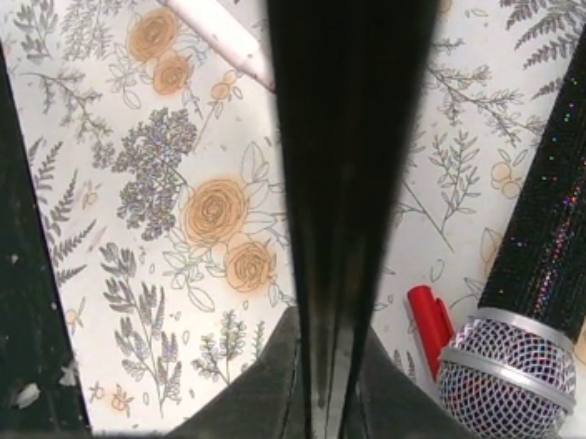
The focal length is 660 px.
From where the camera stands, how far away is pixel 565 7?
1.020 ft

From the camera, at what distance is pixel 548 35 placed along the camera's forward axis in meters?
0.309

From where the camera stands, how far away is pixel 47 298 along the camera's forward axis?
392 mm

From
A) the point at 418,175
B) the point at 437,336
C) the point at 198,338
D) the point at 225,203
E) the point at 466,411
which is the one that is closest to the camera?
the point at 466,411

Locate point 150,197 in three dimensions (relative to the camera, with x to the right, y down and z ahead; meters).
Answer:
(-0.081, -0.013, 0.383)

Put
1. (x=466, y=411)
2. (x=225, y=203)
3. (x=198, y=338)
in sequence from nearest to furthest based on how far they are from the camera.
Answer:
(x=466, y=411)
(x=198, y=338)
(x=225, y=203)

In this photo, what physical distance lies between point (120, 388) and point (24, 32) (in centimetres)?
29.5

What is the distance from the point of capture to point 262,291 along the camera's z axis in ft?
1.076

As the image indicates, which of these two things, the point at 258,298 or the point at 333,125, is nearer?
the point at 333,125

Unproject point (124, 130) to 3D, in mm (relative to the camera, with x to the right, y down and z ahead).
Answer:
(-104, -55, 414)

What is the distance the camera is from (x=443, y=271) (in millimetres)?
290

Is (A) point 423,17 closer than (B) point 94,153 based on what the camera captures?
Yes

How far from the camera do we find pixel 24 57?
19.17 inches

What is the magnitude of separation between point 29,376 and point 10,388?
14 mm

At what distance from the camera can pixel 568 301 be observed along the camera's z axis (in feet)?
0.749

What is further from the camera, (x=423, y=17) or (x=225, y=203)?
(x=225, y=203)

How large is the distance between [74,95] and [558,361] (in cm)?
35.4

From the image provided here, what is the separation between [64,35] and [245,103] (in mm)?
178

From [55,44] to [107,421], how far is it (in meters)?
0.276

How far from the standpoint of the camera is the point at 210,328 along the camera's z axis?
33.3 centimetres

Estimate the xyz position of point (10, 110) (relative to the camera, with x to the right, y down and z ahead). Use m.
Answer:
(-0.197, -0.076, 0.472)

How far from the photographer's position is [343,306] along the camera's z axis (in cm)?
6.4

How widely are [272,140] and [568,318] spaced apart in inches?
7.45
